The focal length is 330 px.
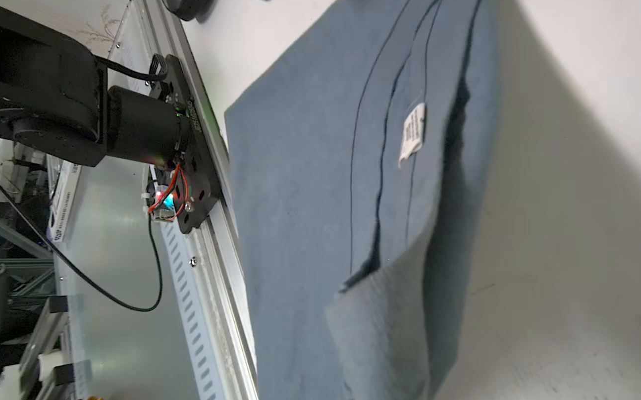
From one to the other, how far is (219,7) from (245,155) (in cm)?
18.5

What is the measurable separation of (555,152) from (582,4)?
59 millimetres

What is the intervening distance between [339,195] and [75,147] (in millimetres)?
253

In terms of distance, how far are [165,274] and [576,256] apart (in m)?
0.402

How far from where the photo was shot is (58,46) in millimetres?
312

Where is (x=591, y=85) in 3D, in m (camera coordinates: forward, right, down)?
(0.127, 0.113, -0.045)

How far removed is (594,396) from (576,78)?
0.406 feet

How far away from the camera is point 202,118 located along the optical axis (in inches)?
14.75

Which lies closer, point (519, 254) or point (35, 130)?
point (519, 254)

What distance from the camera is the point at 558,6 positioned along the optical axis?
0.459 ft

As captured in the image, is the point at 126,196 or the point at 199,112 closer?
the point at 199,112

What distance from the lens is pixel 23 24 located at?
30.0 cm

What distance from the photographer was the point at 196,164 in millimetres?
354

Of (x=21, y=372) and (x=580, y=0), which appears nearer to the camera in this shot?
(x=580, y=0)

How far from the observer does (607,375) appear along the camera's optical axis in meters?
0.111

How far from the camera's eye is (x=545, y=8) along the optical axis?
14.3cm

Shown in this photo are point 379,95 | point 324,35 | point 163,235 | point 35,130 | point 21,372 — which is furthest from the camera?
point 21,372

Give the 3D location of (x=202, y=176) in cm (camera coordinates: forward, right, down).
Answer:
(34.4, -10.9, -1.9)

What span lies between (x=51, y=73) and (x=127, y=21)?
1.066ft

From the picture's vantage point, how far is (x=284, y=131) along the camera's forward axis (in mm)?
249

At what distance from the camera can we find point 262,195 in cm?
25.3

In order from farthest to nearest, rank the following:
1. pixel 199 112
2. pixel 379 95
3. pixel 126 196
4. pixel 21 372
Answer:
pixel 21 372 → pixel 126 196 → pixel 199 112 → pixel 379 95

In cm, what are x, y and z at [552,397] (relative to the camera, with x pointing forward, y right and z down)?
(12.4, 10.0, 7.9)
